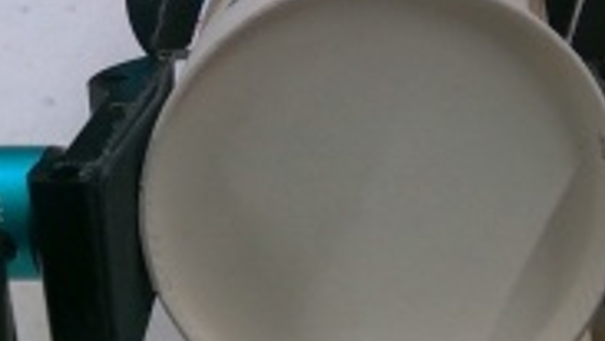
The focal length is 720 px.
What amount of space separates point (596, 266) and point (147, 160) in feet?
0.179

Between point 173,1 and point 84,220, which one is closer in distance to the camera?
point 84,220

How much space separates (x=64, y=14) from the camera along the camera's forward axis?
0.302 meters

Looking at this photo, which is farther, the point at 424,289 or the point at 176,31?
the point at 176,31

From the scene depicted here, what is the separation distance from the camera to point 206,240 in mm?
85

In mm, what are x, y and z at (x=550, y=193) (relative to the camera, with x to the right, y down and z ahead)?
(29, 3, 84)

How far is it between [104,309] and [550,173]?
5.3cm

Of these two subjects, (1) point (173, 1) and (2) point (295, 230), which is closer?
(2) point (295, 230)

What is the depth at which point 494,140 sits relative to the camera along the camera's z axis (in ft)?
0.270

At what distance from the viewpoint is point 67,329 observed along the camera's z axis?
0.267 ft

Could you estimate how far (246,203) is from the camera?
0.084 metres

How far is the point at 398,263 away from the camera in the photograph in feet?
0.282

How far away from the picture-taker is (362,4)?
77 millimetres

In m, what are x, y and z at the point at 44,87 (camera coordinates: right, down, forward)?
(-0.100, -0.032, 0.277)

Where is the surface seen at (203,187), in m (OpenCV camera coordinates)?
(-0.011, 0.002, 0.084)

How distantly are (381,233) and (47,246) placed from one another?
0.037 metres

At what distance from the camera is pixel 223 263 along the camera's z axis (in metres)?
0.086

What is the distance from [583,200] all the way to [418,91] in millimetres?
24

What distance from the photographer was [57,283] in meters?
0.079

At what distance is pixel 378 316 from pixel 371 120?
0.078 feet

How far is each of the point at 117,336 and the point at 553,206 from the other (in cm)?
5.2
